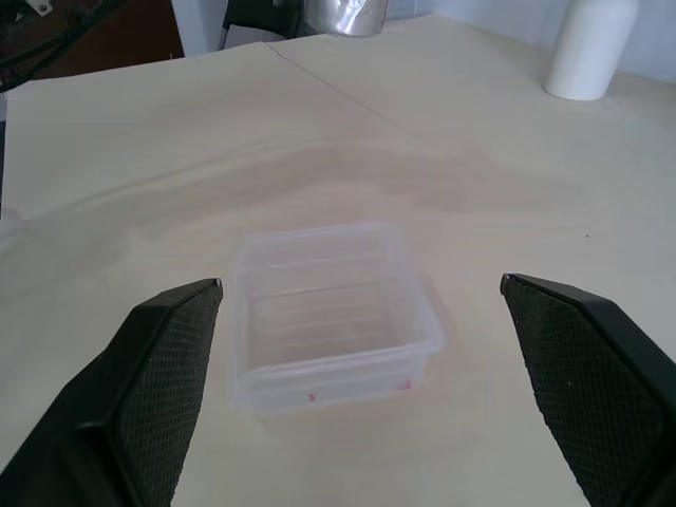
farther target (the spot at (x=469, y=161), the spot at (x=562, y=365)): the spot at (x=469, y=161)
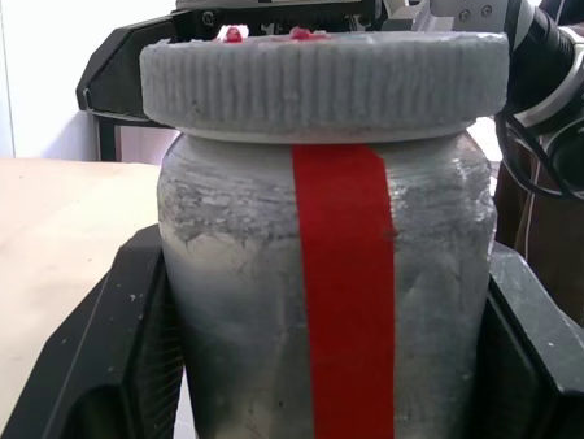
farther target (the spot at (x=432, y=348), the spot at (x=524, y=129)): the spot at (x=524, y=129)
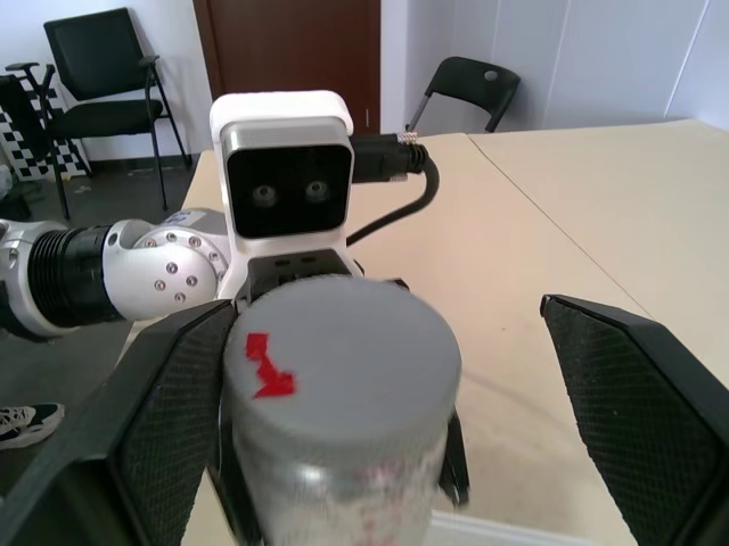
farther target (the spot at (x=314, y=181), the spot at (x=426, y=406)): the spot at (x=314, y=181)
